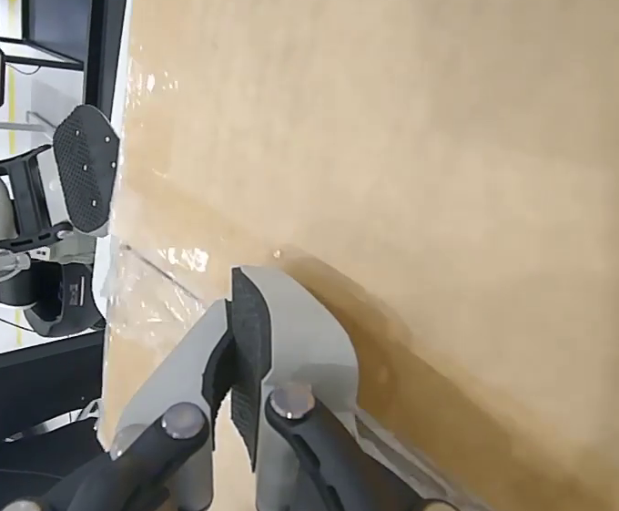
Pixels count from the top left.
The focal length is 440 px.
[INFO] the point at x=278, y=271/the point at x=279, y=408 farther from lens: point at x=278, y=271
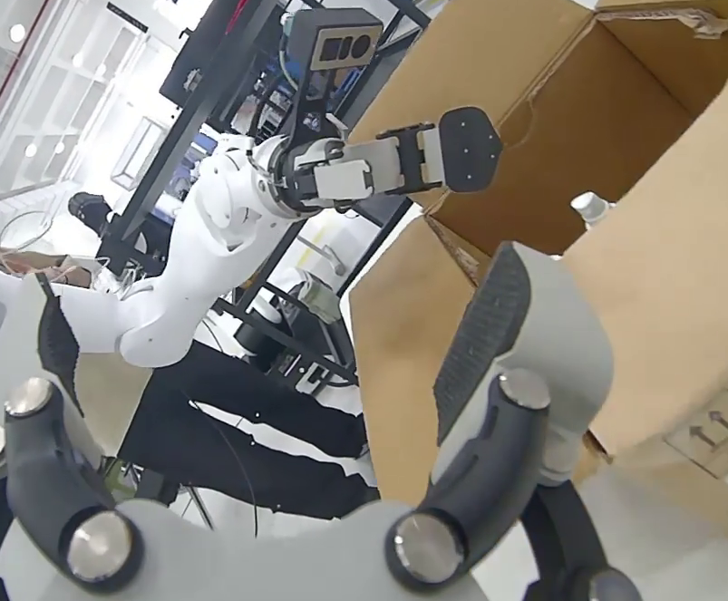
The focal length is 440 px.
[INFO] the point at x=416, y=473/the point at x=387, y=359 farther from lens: point at x=387, y=359
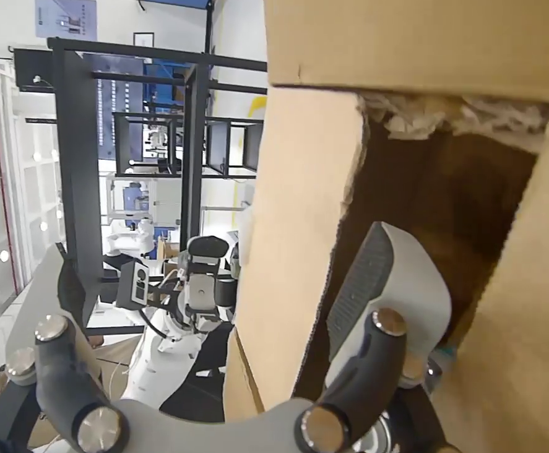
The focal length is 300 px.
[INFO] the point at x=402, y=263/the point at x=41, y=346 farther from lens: point at x=402, y=263
